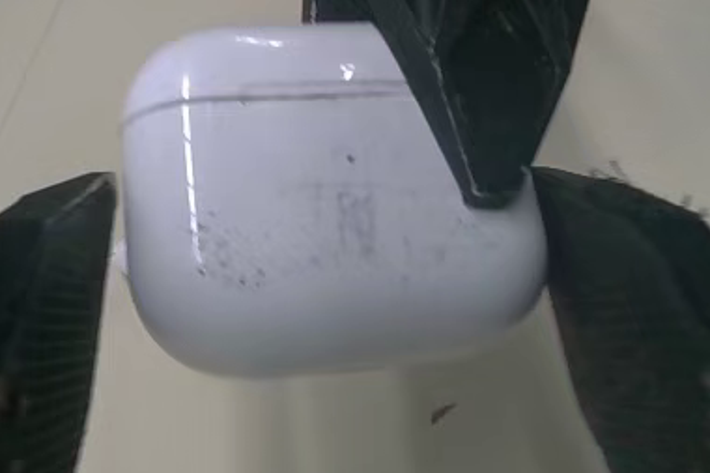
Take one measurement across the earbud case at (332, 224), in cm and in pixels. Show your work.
Actual size ≈ 4.1 cm
Endpoints: (320, 27), (342, 368)
Apparent size = sqrt((342 - 320)^2 + (368 - 27)^2) = 342 px
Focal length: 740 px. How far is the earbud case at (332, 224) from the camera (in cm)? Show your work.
Distance = focal length * actual size / apparent size = 740 * 4.1 / 342 = 8.9 cm
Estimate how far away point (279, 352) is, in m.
0.083
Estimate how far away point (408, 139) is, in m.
0.087
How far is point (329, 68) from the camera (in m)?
0.091
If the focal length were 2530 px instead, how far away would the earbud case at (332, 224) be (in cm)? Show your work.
Distance = focal length * actual size / apparent size = 2530 * 4.1 / 342 = 30.3 cm
